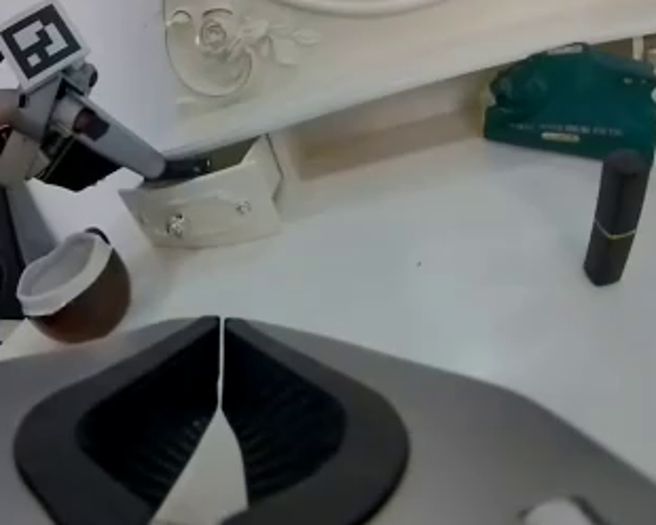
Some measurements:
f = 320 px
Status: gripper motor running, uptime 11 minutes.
Operator: For this image, determine the depth of the open drawer at x=214, y=200. Give it in centimeters. Roughly is fine. Return JSON.
Robot: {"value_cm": 27}
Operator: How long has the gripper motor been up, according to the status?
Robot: 11 minutes.
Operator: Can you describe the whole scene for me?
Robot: A black and grey gripper fills the bottom of the view, facing a white surface with ornate cream furniture behind it. On the left, another robot arm with a black-and-white square marker reaches to a small open drawer, near a brown rounded object with a white rim. On the right are a dark green package and a small black tube standing on the surface.
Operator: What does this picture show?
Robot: A robot gripper's view of a white tabletop where another robot arm reaches into a small open drawer, with a few objects lying around.
Operator: When you look at this photo, can you tell me which of the two, point x=212, y=45 or point x=233, y=291, is positioned farther away from the camera that took it? Return JSON.
Robot: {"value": "point x=212, y=45"}
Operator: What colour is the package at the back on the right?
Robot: It is dark green.
Operator: How far from the camera would you say point x=278, y=13 is? Give it in centimeters. Roughly is fine. Return JSON.
Robot: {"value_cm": 30}
